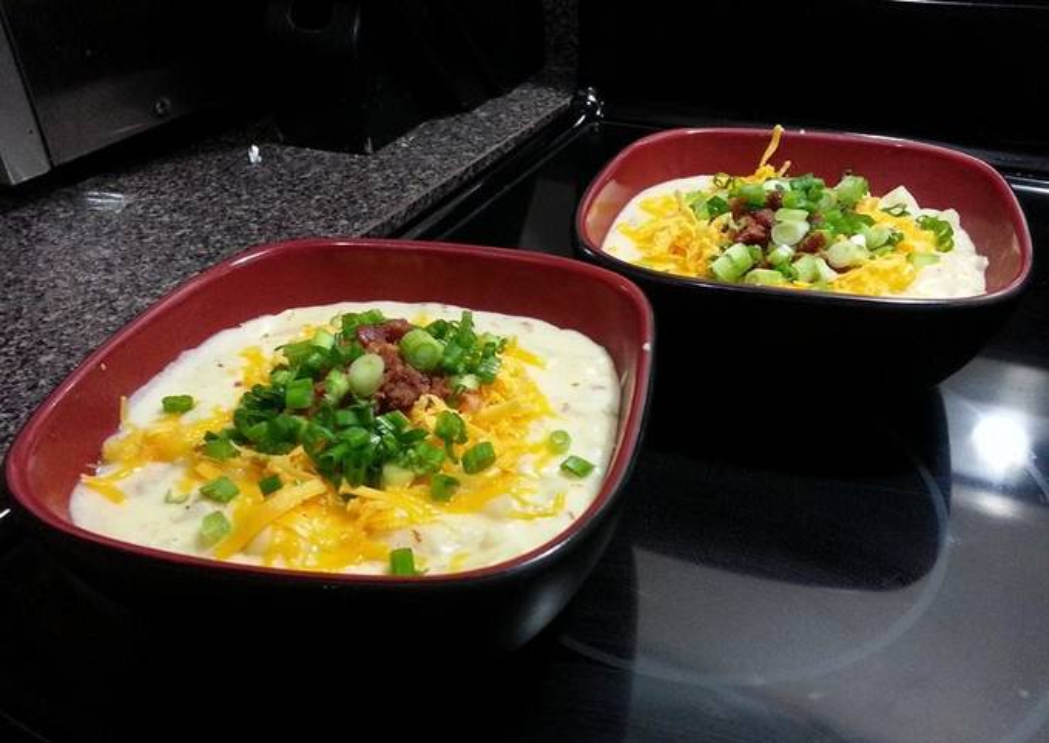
> In the actual world, pixel [556, 406] is how far from the black ceramic bowl @ [816, 318] (inches)?
3.5 inches
> Determine whether the black ceramic bowl @ [816, 318] is positioned at a distance of less than 30 inches from the camera. True or false?
true
> Calculate the distance from pixel [815, 548] to pixel [984, 469]. In inches, please.
3.0 inches
> Please tell me the depth of pixel [14, 356] as seen from the camera. In inches, please.
21.3 inches
> How far away from the viewer does pixel [556, 406] sit (inches)?
18.8 inches
> What is the distance between the camera and pixel [815, 548] (inches)?
18.9 inches
